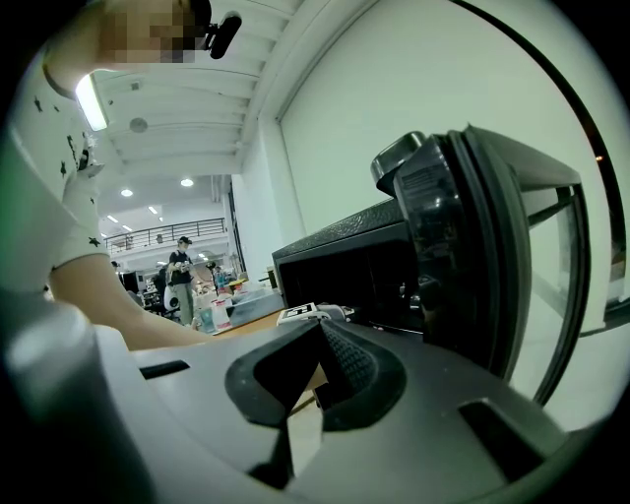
| closest between point x=310, y=251 and point x=242, y=160 | Point x=310, y=251 |
| nearest pick (point x=280, y=197, point x=229, y=184) | Point x=280, y=197 |
| nearer item, point x=228, y=132 vs point x=367, y=243 | Point x=367, y=243 |
| sensor-to-point x=263, y=177 distance | 1.34 meters |
